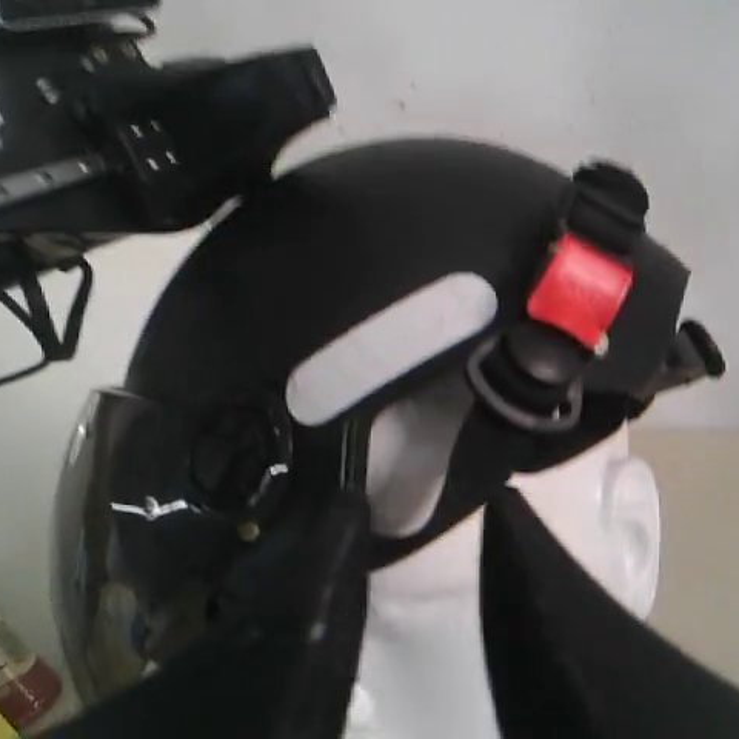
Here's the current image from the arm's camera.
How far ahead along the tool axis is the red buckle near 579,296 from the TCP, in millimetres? 88 millimetres.
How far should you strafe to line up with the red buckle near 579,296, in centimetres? 4.0 centimetres to the right.
